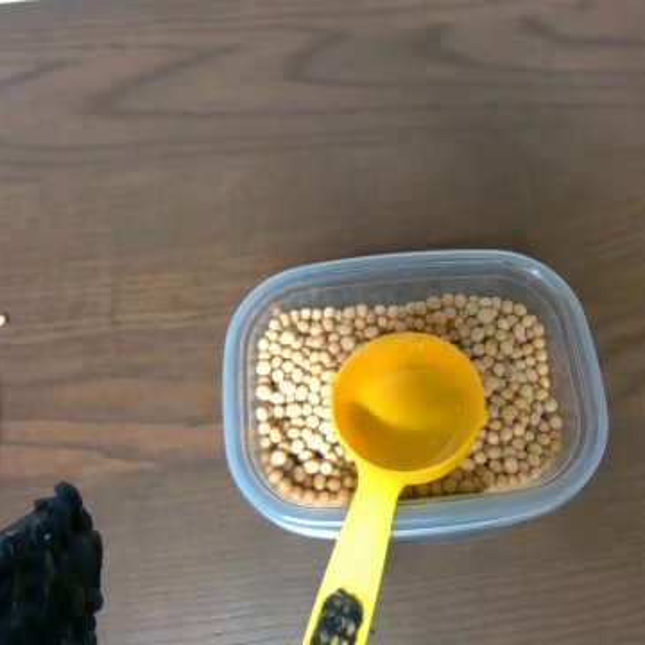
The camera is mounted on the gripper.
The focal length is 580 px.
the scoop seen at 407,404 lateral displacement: right by 0.7 in
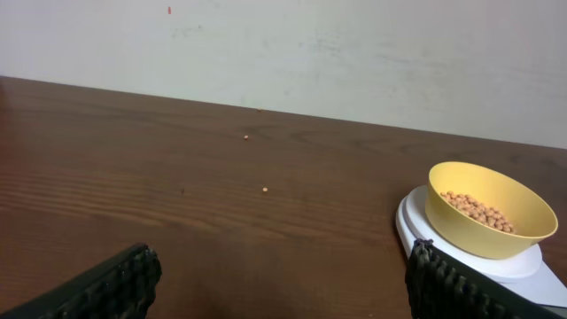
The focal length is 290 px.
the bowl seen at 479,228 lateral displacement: right by 6.8 in
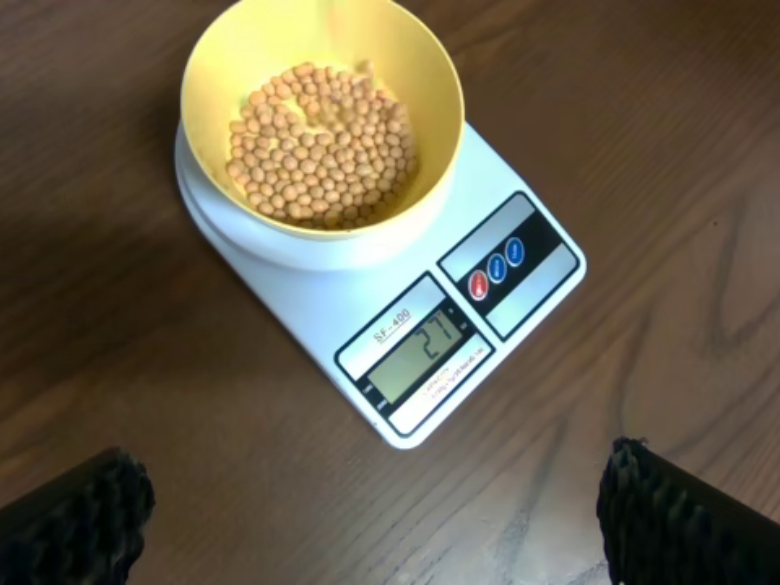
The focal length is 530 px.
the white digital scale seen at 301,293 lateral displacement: left by 1.5 in
